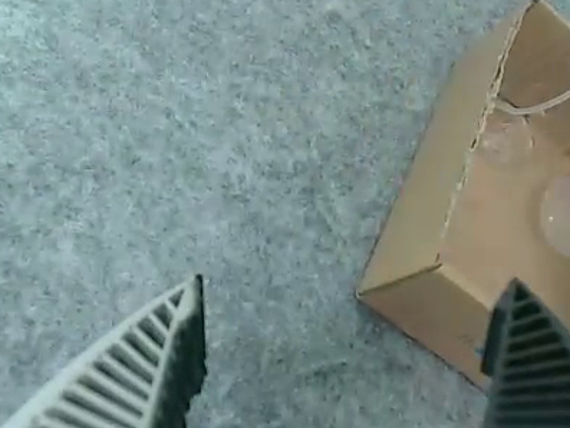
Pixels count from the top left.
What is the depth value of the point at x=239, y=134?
Depth: 26.0 cm.
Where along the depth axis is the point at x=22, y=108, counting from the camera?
Close to 22.2 cm.
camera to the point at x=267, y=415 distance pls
22.8 cm from the camera.
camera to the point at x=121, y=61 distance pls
Roughly 24.5 cm.
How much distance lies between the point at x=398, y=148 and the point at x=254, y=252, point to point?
I'd say 9.6 cm.
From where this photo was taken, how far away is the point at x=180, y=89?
It's about 25.4 cm away.
